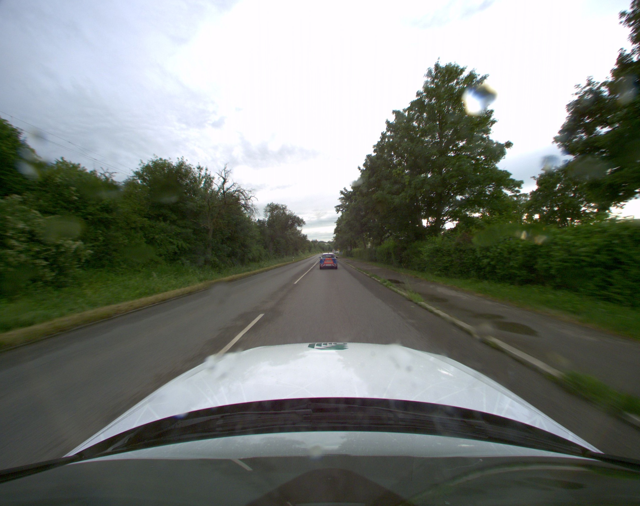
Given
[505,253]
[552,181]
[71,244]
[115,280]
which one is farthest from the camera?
[552,181]

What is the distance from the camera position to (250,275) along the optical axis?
18.4 metres

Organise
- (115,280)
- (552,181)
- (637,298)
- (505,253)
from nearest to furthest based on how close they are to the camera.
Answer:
(637,298) < (505,253) < (115,280) < (552,181)

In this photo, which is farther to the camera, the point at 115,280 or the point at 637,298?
the point at 115,280

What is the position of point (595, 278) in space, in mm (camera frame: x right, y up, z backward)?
(6300, -625, -5569)

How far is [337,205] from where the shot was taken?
145ft

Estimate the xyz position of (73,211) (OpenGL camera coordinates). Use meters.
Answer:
(-11.96, 1.89, -11.43)

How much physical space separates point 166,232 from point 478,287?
68.1ft

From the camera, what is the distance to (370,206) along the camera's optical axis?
21175 millimetres

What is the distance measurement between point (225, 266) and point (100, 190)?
11206 mm

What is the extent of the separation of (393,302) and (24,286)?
12.1 m

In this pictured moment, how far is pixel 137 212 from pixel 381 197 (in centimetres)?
1592

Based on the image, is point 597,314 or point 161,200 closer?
point 597,314

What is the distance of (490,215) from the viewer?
738 inches

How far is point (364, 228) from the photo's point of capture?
105 ft

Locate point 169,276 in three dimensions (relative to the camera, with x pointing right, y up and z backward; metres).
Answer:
(-8.45, -1.31, -13.04)

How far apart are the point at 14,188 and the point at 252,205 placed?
43.1 ft

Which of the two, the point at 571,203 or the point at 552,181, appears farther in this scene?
the point at 552,181

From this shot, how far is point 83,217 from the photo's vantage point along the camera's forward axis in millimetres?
11739

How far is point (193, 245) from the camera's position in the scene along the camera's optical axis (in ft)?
62.4

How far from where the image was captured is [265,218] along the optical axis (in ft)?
153

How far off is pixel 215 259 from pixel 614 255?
860 inches

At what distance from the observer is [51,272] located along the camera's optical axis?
8972mm
